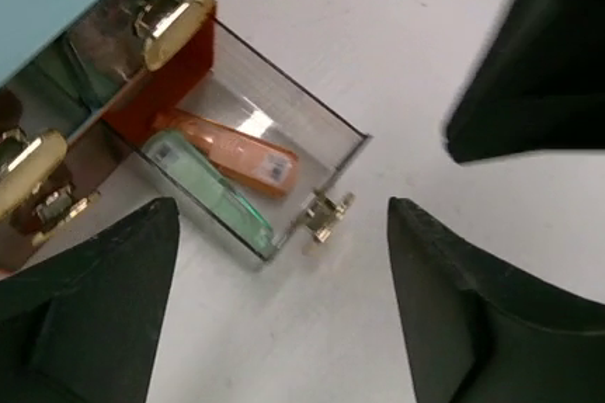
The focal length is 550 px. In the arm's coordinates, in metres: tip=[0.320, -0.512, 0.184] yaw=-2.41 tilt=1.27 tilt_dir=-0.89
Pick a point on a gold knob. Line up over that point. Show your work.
Gold knob: pixel (170, 18)
Spot straight below the gripper: (245, 289)
Error right in the picture ~ -0.039 m
Error up in the picture ~ 0.086 m
Picture right, in the arm's axes = (cos(yaw), sin(yaw)) = (cos(-2.41), sin(-2.41)) = (-0.744, -0.668)
Picture up, in the arm's axes = (-sin(yaw), cos(yaw)) = (0.668, -0.744)
Move = error right * picture right + error up * picture up = -0.039 * (-0.744, -0.668) + 0.086 * (0.668, -0.744) = (0.086, -0.038) m
Goal = tip + move = (0.320, -0.512) + (0.086, -0.038) = (0.406, -0.550) m
Distance to move = sqrt(0.086**2 + (-0.038)**2) = 0.094 m
Already lined up (within 0.02 m)? 0.094 >= 0.02, so no
